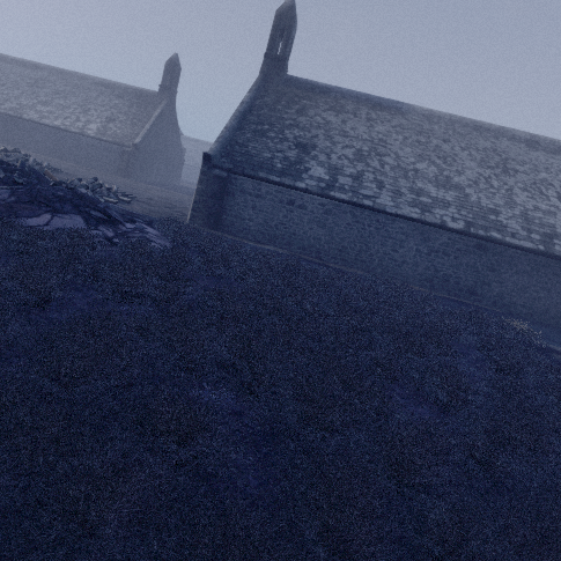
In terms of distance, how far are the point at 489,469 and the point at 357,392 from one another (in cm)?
162

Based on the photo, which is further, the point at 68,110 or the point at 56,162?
the point at 68,110

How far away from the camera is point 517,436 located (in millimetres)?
4979

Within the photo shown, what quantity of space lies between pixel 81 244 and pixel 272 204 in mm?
10238

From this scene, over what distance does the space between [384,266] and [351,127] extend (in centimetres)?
772

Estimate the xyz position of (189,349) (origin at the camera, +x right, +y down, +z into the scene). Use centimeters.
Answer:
(-117, 86, 465)

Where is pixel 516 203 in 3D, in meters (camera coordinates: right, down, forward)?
(10.77, -3.65, 17.81)

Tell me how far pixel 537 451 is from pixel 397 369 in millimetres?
1906

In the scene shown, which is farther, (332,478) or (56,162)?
(56,162)

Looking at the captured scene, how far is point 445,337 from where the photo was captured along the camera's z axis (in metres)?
8.66

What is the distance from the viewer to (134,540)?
2.35 m

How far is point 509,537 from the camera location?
3286mm

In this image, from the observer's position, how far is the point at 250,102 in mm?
19040

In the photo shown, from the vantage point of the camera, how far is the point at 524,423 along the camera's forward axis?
5.42 meters

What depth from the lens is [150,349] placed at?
14.4 feet

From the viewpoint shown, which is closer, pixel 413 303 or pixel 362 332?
pixel 362 332

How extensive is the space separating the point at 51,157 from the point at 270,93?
2427cm

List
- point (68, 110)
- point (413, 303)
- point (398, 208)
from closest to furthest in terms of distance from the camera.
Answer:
point (413, 303), point (398, 208), point (68, 110)

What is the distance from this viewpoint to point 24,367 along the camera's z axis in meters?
3.29

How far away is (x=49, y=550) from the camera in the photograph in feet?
6.63

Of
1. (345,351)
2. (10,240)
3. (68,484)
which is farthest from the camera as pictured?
(10,240)

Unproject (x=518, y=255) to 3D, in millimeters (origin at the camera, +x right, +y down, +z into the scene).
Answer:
(10017, -1163, 16585)

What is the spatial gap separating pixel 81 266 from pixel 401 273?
13.8 metres
